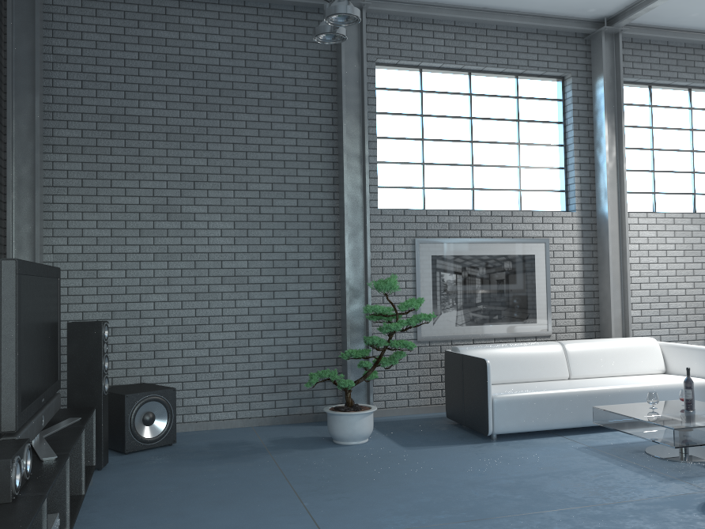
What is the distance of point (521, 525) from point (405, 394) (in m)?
3.20

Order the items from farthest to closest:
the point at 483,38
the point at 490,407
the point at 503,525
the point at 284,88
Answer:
the point at 483,38 > the point at 284,88 > the point at 490,407 > the point at 503,525

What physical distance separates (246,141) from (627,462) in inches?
165

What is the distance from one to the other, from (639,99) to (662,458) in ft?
14.9

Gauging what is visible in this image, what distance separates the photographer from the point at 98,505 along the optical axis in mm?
4186

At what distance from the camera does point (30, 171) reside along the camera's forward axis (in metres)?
5.82

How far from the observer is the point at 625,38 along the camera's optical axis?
7636 mm

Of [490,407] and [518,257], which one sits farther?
[518,257]

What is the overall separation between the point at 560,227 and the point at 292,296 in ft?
9.65

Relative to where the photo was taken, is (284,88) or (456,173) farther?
(456,173)

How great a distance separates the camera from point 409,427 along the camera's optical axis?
20.4 ft

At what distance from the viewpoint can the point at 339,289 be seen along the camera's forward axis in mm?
6690

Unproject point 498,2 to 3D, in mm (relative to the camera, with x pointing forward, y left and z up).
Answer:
(6794, -1425, 2557)

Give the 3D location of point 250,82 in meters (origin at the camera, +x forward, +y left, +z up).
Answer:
(6.53, 0.95, 1.69)

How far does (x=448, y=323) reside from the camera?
695cm

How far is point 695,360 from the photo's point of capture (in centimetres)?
631

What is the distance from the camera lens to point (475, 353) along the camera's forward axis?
20.4 feet

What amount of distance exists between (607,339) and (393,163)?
270 cm

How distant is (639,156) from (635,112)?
1.66 ft

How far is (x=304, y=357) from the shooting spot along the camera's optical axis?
6579 millimetres

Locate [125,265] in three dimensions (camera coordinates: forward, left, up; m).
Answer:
(6.19, 1.99, -0.01)

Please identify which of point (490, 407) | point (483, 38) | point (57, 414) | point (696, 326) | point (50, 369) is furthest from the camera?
point (696, 326)
